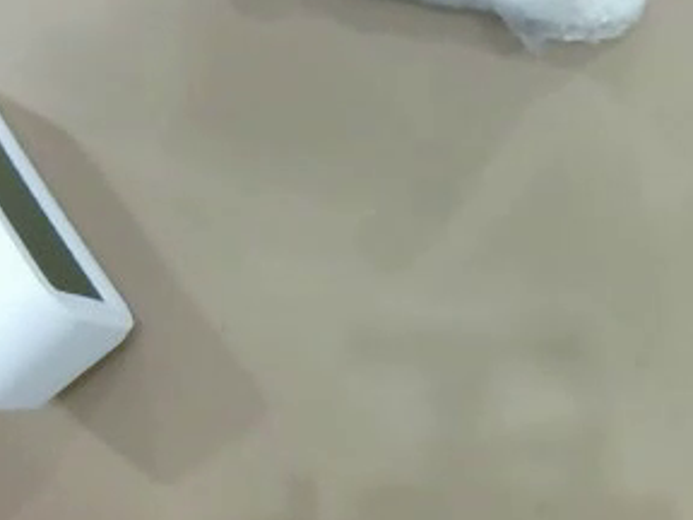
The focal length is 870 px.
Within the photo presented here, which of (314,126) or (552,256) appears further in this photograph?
(314,126)

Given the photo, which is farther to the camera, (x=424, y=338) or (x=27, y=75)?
(x=27, y=75)

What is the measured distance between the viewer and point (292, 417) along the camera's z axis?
0.30 meters

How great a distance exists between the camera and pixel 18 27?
0.35 meters

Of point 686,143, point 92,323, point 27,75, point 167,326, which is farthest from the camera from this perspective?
point 27,75

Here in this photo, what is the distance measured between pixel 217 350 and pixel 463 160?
11.1cm

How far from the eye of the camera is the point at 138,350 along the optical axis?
317 mm

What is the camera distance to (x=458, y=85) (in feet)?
1.02

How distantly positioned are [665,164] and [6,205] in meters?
0.23

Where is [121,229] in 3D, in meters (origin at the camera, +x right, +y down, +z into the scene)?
(-0.085, -0.012, 0.325)

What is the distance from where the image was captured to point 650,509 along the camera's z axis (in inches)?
10.99

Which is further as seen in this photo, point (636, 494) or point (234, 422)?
point (234, 422)

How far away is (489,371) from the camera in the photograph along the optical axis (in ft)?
0.97

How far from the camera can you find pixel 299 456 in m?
0.30

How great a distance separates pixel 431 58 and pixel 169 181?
10.7 centimetres

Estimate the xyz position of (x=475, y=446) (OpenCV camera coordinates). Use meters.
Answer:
(0.044, 0.064, 0.292)

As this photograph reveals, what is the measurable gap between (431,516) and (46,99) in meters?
0.22

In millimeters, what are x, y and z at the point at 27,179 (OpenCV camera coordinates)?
(-120, -32, 314)

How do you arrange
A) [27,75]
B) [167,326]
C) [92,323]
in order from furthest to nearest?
1. [27,75]
2. [167,326]
3. [92,323]

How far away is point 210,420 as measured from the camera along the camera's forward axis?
1.012 ft

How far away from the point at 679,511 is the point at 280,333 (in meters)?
0.15

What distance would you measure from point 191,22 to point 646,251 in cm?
19.3

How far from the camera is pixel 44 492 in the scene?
31.5 cm
